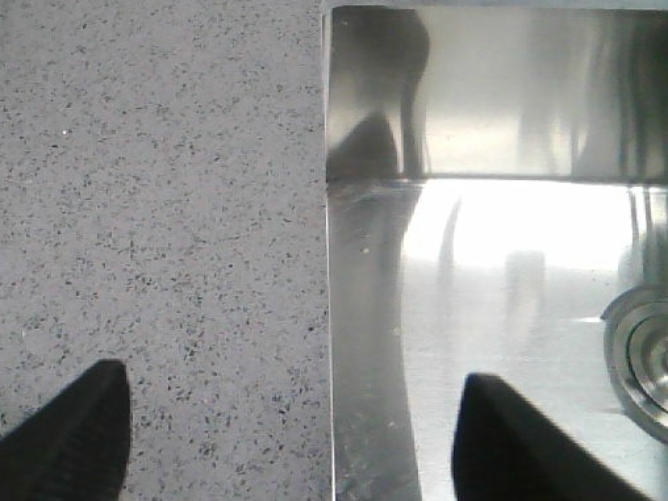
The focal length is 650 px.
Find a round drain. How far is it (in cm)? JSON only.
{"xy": [651, 338], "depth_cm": 50.7}
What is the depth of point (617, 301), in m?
0.520
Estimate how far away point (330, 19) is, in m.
0.405
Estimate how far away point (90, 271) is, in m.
0.305
